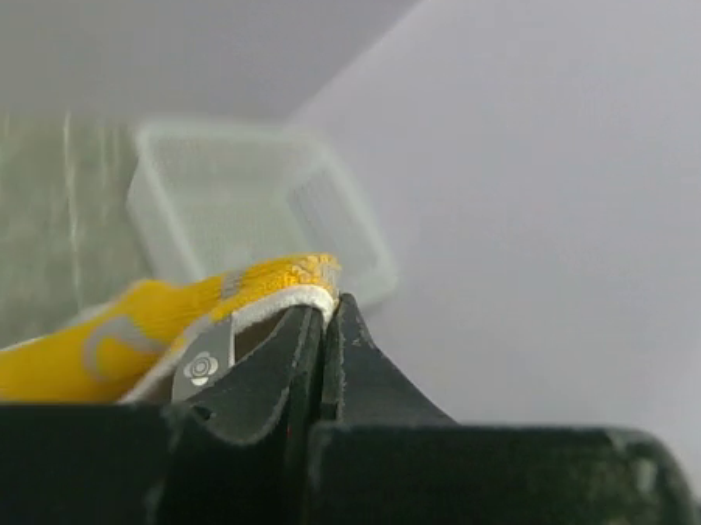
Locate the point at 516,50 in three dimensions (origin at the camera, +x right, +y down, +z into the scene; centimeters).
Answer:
(21.3, -27.1, 76.2)

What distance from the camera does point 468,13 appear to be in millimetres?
789

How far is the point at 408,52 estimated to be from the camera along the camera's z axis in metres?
0.845

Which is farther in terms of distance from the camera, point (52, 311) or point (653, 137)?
point (653, 137)

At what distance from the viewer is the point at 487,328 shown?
82.0cm

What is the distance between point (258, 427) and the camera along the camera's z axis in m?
0.070

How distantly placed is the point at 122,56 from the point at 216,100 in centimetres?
17.9

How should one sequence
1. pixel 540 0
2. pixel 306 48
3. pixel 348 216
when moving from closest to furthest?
pixel 540 0 → pixel 306 48 → pixel 348 216

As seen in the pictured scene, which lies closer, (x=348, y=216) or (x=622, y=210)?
(x=622, y=210)

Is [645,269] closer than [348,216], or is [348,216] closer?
[645,269]

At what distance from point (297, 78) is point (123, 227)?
328 millimetres

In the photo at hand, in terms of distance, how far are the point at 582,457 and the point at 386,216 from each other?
2.827ft

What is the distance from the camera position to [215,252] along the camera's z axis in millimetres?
798

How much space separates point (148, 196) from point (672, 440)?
648 mm

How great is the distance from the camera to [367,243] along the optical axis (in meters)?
0.880

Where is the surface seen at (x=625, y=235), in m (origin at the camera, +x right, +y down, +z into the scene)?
(0.326, -0.032, 0.715)

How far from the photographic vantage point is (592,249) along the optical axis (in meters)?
0.736

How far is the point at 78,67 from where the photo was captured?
0.637m

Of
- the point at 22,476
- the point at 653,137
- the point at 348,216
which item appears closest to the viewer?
the point at 22,476

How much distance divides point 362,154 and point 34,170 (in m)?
0.441

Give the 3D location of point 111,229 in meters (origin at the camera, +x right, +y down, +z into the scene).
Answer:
(-0.275, -0.039, 0.698)

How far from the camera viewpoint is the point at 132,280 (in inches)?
26.96

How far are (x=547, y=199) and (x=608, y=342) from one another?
189 mm
